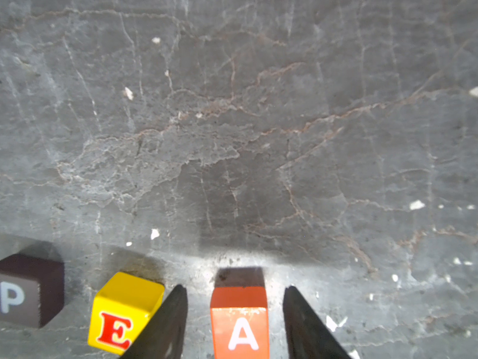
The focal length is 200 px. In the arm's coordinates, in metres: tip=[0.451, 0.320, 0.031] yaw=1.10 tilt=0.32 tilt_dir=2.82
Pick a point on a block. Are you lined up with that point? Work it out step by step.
Block: at (239, 323)
Where the gripper would land: (240, 273)
Gap right in the picture ≈ 0.000 m
Gap up in the picture ≈ -0.013 m
Picture right, in the arm's axes = (cos(yaw), sin(yaw)) = (cos(1.10), sin(1.10)) = (0.454, 0.891)
Picture up, in the arm's axes = (-sin(yaw), cos(yaw)) = (-0.891, 0.454)
Move = gap right × picture right + gap up × picture up = 0.000 × (0.454, 0.891) + (-0.013) × (-0.891, 0.454) = (0.012, -0.006) m
Target = tip + move = (0.451, 0.320) + (0.012, -0.006) = (0.463, 0.314) m
Distance to move = √(0.012² + (-0.006)²) = 0.013 m
Lined up (within 0.02 m)? 0.013 < 0.02, so yes
